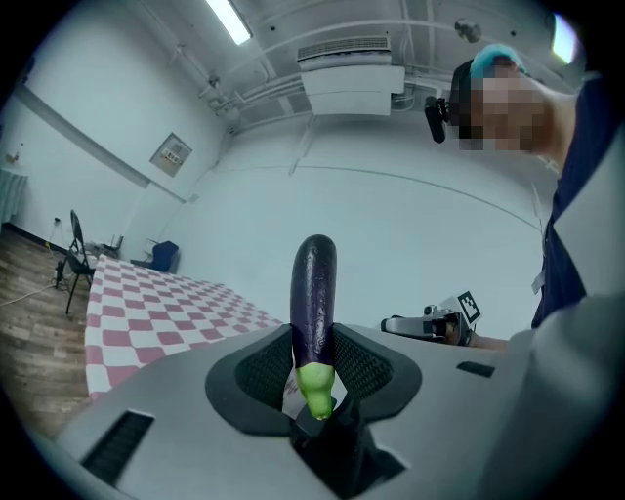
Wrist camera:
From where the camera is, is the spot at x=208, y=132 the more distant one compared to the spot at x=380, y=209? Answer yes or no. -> yes
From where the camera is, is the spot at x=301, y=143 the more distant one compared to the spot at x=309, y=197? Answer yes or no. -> yes
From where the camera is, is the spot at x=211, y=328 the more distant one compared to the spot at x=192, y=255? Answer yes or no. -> no
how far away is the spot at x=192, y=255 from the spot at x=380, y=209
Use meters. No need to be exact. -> 2.1
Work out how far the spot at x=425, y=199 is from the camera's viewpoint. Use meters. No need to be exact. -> 0.9
